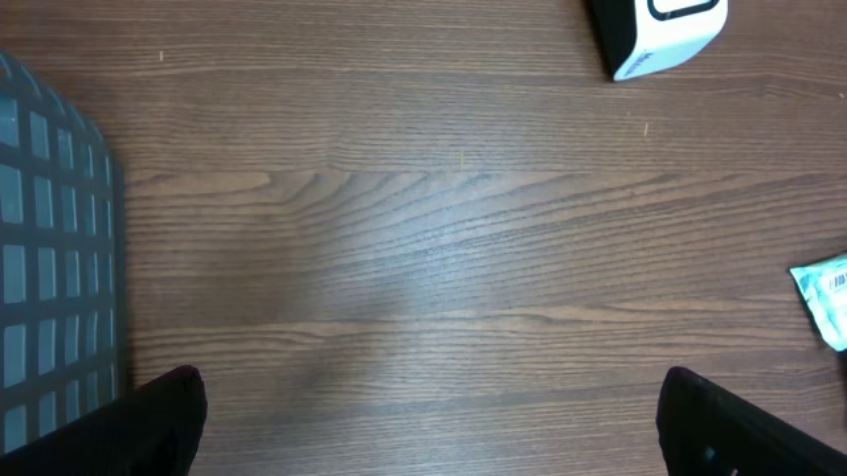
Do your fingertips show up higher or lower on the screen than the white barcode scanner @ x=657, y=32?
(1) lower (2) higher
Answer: 1
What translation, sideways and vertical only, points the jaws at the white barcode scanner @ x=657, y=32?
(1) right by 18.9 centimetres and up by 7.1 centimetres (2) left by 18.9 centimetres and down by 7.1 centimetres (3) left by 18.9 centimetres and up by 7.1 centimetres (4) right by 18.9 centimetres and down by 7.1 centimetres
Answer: 1
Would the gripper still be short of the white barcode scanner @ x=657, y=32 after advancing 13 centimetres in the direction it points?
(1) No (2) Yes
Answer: 2
